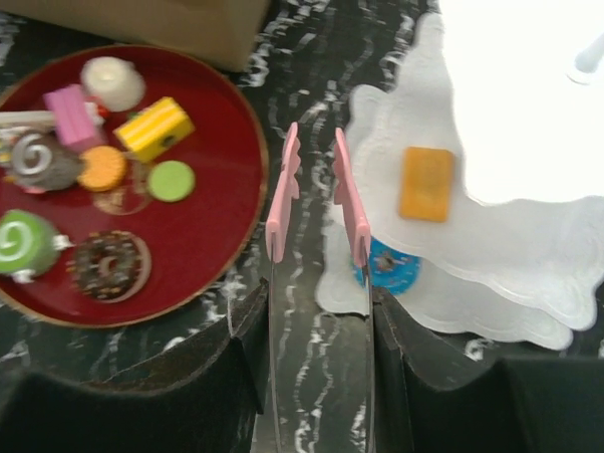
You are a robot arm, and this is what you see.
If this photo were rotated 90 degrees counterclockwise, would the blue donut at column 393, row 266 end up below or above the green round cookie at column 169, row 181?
Above.
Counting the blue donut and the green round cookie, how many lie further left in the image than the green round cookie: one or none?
None.
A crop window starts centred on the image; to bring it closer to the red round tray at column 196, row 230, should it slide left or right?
Left.
